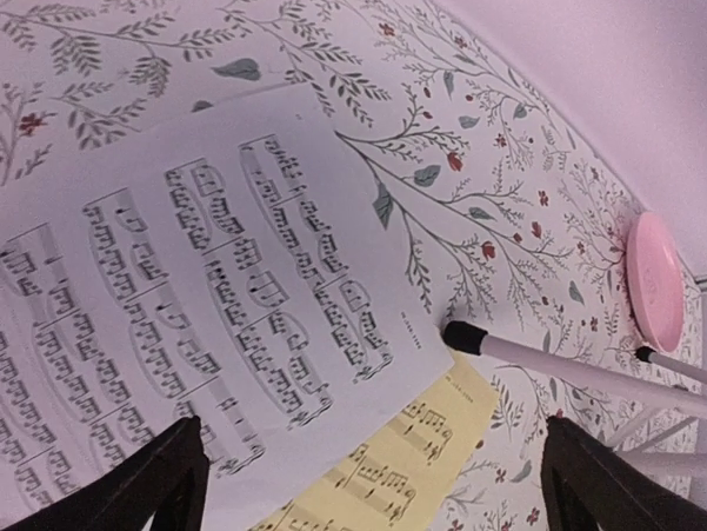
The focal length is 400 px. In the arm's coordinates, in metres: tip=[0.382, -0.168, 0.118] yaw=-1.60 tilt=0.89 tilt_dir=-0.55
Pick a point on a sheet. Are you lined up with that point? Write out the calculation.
Sheet: pixel (205, 271)
Going straight down, the gripper lands at: (254, 400)
Error right in the picture ≈ -0.030 m
Error up in the picture ≈ 0.065 m
Picture right, in the arm's axes = (cos(yaw), sin(yaw)) = (cos(-1.60), sin(-1.60)) = (-0.029, -1.000)
Picture up, in the arm's axes = (-sin(yaw), cos(yaw)) = (1.000, -0.029)
Move = error right × picture right + error up × picture up = -0.030 × (-0.029, -1.000) + 0.065 × (1.000, -0.029) = (0.066, 0.028) m
Goal = tip + move = (0.382, -0.168) + (0.066, 0.028) = (0.448, -0.140) m
Length of the move = √(0.066² + 0.028²) = 0.072 m
Lined up (within 0.02 m)? 0.072 ≥ 0.02, so no
